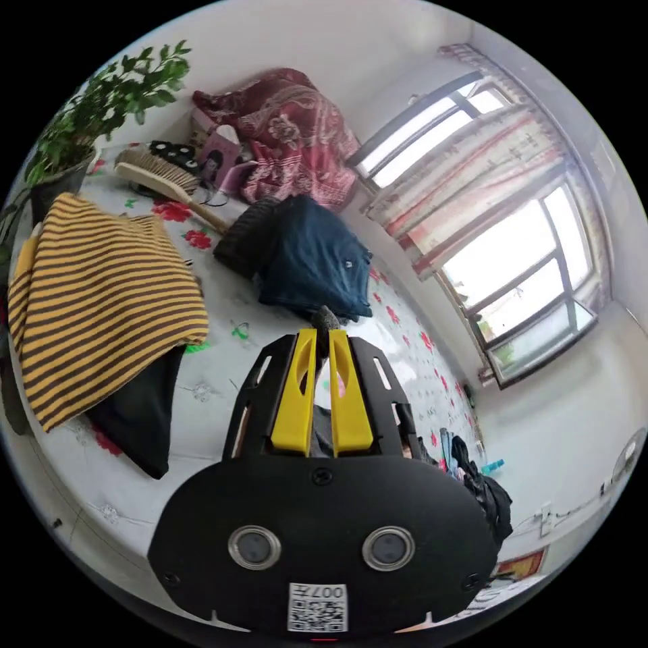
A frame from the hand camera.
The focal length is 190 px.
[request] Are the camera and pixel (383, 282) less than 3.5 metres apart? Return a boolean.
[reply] True
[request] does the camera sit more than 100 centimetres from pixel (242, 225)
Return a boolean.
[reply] False
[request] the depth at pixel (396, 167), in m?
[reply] 1.307 metres.
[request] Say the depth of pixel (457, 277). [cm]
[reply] 167.1 centimetres.
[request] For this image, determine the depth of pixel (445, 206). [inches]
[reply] 46.9 inches.
